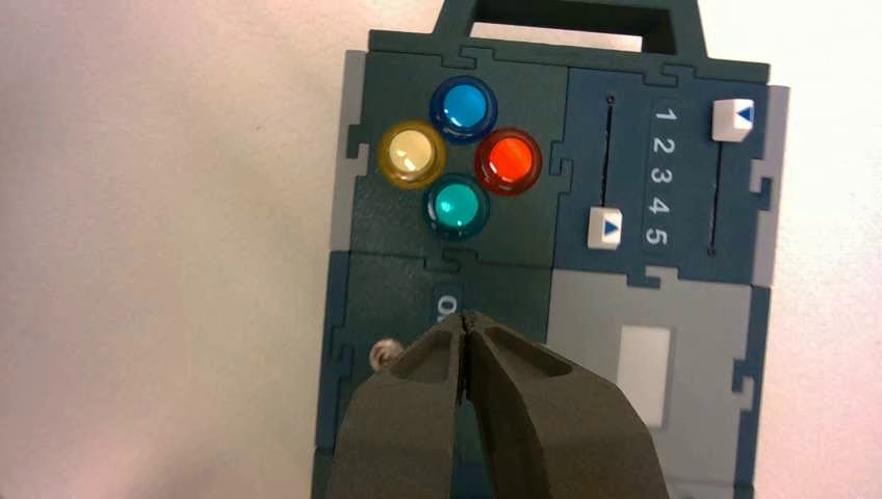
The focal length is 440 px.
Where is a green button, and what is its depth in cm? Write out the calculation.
Pixel: (457, 208)
Edge pixels: (456, 174), (456, 239)
Size in the image = 239 - 174 = 65 px
Physical size ≈ 3.1 cm
Distance = focal length · physical size / size in the image = 440 · 3.1 / 65 = 21.0 cm
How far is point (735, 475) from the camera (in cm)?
21.8
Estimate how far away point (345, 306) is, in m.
0.22
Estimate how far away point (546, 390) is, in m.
0.07
